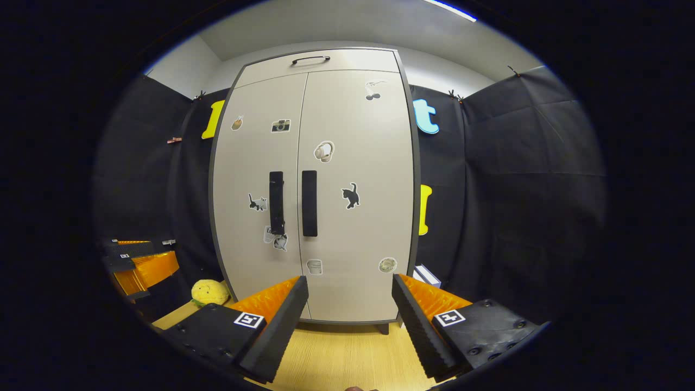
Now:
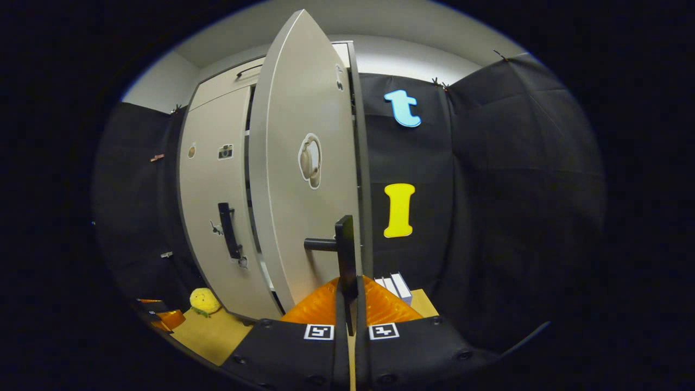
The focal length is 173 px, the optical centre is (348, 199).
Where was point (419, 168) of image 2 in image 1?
[436, 171]
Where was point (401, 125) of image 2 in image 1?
[422, 131]
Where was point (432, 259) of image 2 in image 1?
[443, 257]
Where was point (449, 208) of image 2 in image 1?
[461, 210]
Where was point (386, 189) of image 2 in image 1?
hidden
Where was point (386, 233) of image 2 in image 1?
hidden
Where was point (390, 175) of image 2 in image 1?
hidden
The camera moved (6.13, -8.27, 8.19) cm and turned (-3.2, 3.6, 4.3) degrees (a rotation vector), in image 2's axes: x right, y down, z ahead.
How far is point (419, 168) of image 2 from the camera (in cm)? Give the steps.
Match in image 1: (436, 171)
Lens distortion: too large to triangulate
Estimated depth: about 77.9 cm
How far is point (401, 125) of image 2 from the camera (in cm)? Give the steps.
Match in image 1: (422, 131)
Lens distortion: too large to triangulate
Estimated depth: about 75.4 cm
